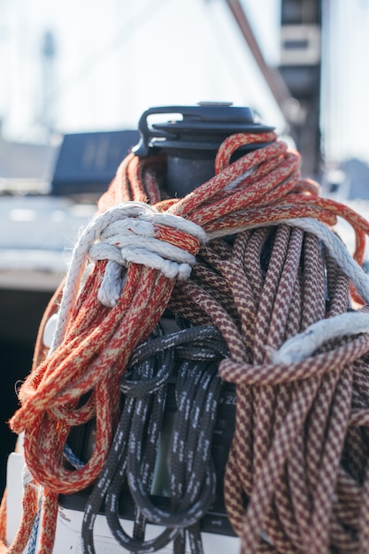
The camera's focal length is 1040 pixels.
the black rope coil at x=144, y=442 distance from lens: 1.23m
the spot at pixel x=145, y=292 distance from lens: 1.24m
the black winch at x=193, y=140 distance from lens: 1.44m
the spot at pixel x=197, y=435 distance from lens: 1.19m
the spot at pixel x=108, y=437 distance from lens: 1.22m
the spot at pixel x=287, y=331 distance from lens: 1.21m
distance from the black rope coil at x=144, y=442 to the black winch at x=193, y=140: 0.44m
